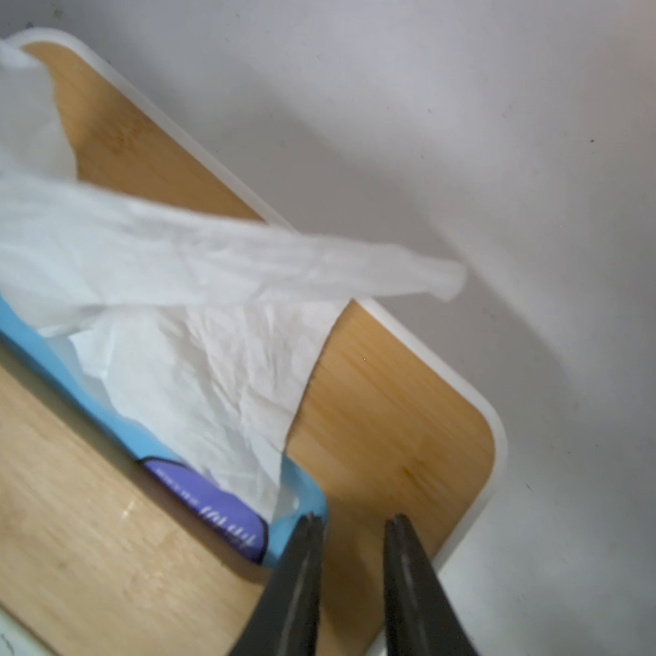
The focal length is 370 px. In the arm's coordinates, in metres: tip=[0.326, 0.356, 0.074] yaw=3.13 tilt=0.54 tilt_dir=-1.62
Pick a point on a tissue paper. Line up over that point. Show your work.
Tissue paper: pixel (100, 288)
Spot straight below the gripper: (347, 536)
Gap right in the picture ≈ -0.056 m
Gap up in the picture ≈ 0.056 m
Picture right, in the arm's axes = (cos(yaw), sin(yaw)) = (cos(3.13), sin(3.13)) = (-1.000, 0.012)
Picture up, in the arm's axes = (-sin(yaw), cos(yaw)) = (-0.012, -1.000)
Move = gap right × picture right + gap up × picture up = -0.056 × (-1.000, 0.012) + 0.056 × (-0.012, -1.000) = (0.055, -0.057) m
New position = tip + move = (0.326, 0.356) + (0.055, -0.057) = (0.381, 0.299) m
Distance to move = √(0.055² + (-0.057)²) = 0.079 m
Already lined up (within 0.02 m)? 0.079 ≥ 0.02, so no
